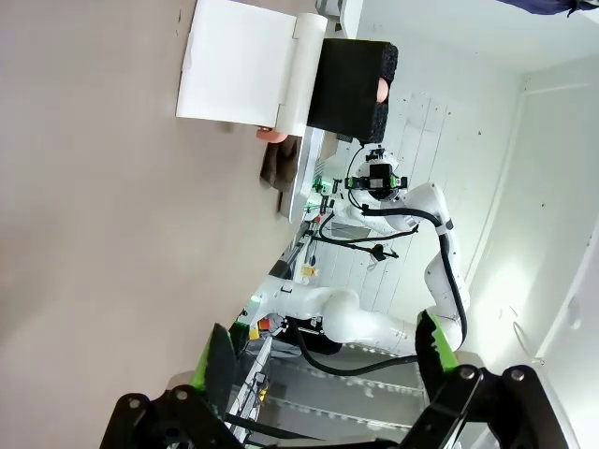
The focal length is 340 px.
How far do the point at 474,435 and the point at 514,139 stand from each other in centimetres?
352.1

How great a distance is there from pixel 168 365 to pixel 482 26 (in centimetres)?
411.0

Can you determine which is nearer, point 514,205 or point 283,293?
point 283,293

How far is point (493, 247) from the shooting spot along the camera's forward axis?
12.011ft

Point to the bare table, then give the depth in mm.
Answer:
[94, 234], 185 mm

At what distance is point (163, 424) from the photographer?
3.47 inches

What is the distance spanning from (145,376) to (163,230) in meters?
0.148

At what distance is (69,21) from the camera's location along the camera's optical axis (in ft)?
0.358

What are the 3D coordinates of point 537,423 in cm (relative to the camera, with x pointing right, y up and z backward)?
(6.5, -5.1, -7.0)

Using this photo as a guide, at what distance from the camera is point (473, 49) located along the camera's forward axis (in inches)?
135.57

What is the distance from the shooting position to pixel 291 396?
151.83 inches

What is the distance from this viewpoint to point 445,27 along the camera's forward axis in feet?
10.584

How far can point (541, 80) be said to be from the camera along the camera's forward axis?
9.975 feet

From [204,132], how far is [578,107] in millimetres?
3494

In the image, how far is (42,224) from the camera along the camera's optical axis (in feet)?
0.457

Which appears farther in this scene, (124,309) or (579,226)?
(579,226)

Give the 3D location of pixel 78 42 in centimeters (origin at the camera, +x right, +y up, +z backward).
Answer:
(-11.6, 10.1, -12.2)

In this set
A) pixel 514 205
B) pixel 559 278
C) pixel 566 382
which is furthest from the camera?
pixel 514 205
